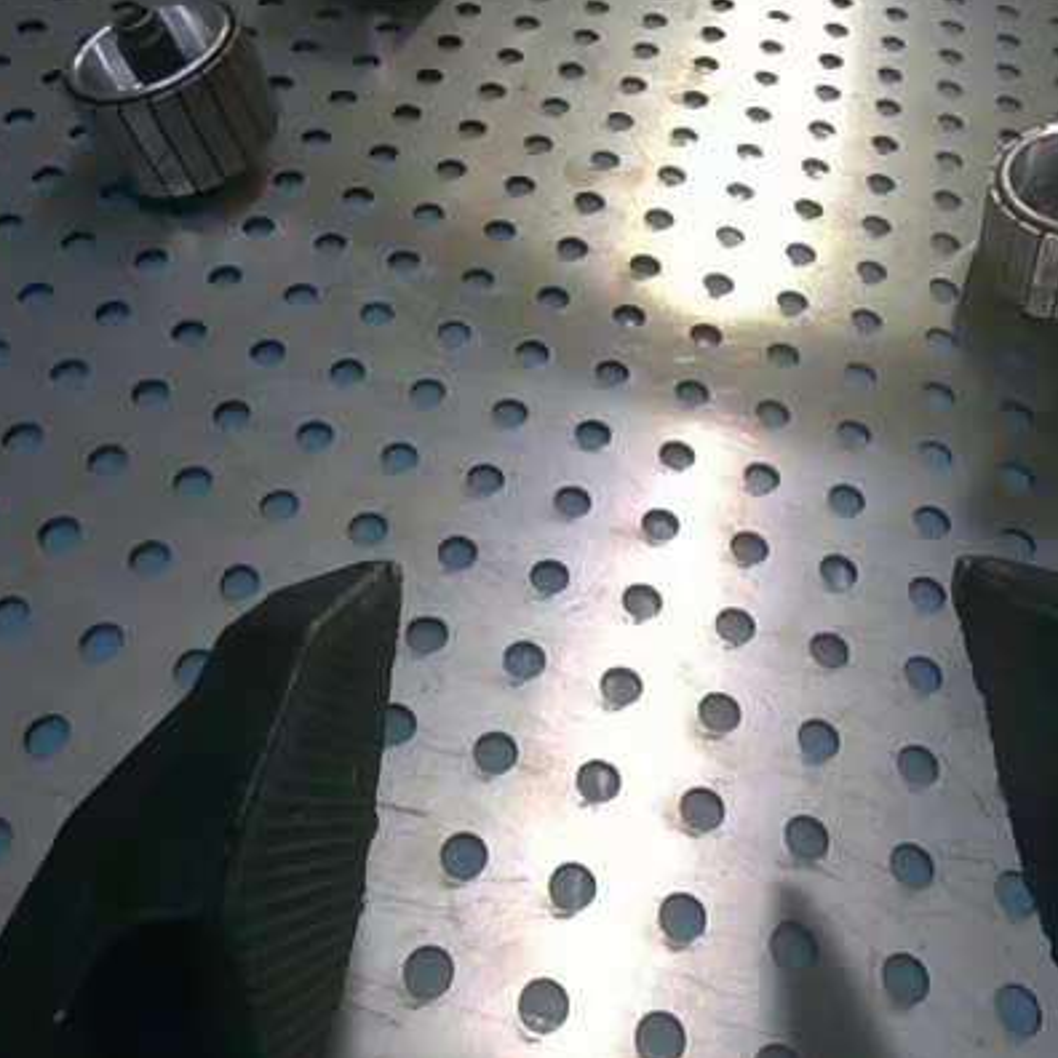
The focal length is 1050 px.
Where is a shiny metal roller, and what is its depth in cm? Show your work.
Pixel: (166, 84)
Endpoints: (110, 147), (250, 39)
Span in pixels = sqrt((250 - 110)**2 + (147 - 39)**2) = 177 px
Physical span ~ 3.3 cm
Distance = focal length * physical span / span in pixels = 1050 * 3.3 / 177 = 19.6 cm
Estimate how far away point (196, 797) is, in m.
0.066
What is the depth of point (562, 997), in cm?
12.9
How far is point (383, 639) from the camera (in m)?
0.101
